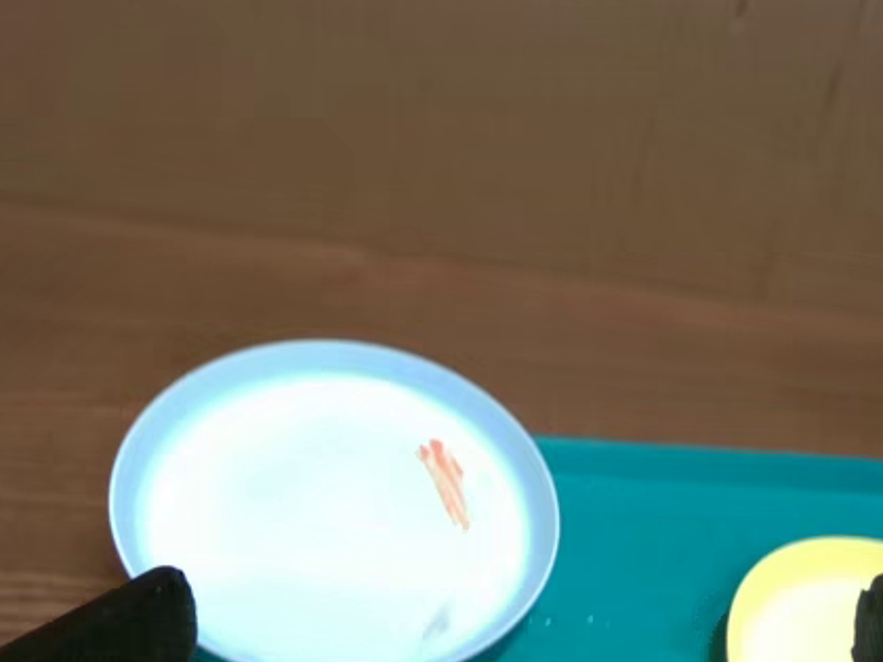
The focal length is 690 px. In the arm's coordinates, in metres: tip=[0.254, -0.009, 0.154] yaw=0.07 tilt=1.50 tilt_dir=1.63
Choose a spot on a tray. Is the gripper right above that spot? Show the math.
Tray: at (675, 511)
Going straight down, the gripper lands: below the image
Error right in the image ~ 0.110 m
Error up in the image ~ 0.212 m
Image right, in the arm's axes = (cos(yaw), sin(yaw)) = (cos(0.07), sin(0.07)) = (0.998, 0.070)
Image up, in the arm's axes = (-sin(yaw), cos(yaw)) = (-0.070, 0.998)
Move = error right * image right + error up * image up = 0.110 * (0.998, 0.070) + 0.212 * (-0.070, 0.998) = (0.095, 0.219) m
Target = tip + move = (0.254, -0.009) + (0.095, 0.219) = (0.349, 0.210) m
Distance to move = sqrt(0.095**2 + 0.219**2) = 0.239 m
Lined up (within 0.02 m)? 0.239 >= 0.02, so no
